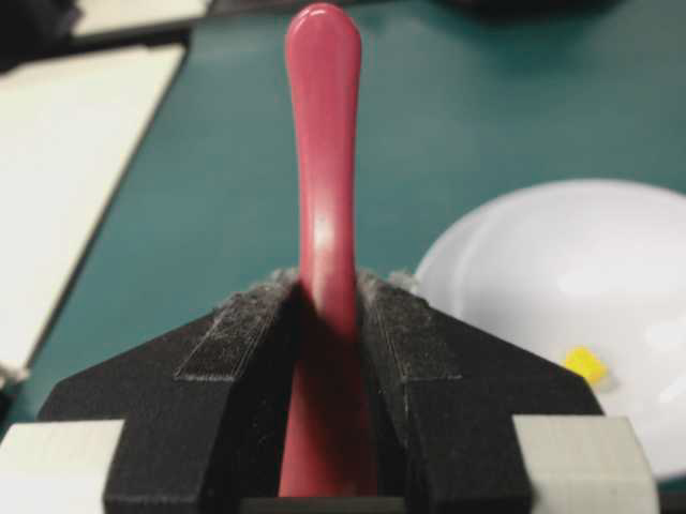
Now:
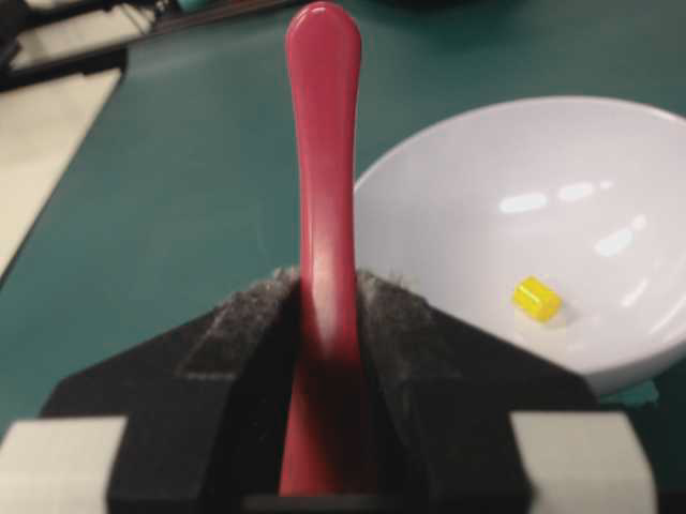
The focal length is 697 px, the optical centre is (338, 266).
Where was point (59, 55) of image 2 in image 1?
[121, 22]
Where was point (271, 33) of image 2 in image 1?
hidden
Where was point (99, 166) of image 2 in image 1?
[165, 159]
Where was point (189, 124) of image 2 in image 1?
[253, 123]
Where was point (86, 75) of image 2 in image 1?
[148, 47]
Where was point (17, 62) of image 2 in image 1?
[78, 23]
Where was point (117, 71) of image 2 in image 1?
[180, 47]
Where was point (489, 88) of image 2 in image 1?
[552, 123]
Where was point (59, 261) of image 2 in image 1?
[131, 262]
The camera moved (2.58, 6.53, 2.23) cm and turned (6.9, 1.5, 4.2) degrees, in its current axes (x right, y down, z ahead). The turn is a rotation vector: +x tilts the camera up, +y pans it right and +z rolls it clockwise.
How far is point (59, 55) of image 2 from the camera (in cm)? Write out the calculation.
In image 1: (121, 22)
Lens distortion: small
With the camera's turn undone = (121, 22) rotated by (-6.9, -1.5, -4.2) degrees = (94, 128)
Disparity in y = 128 - 55 = 73 px
Pixels from centre = 128 - 266 = -138 px
Depth = (focal length × move down - pixels from centre × move ahead) / disparity = (697 × 6.53 - (-138) × 2.23) / 73 = (4551.41 - (-307.74)) / 73 = 4859.15 / 73 = 66.6 cm
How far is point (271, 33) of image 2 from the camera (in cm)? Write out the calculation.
In image 1: hidden, so can't triangulate
Estimated depth ≈ 58.0 cm
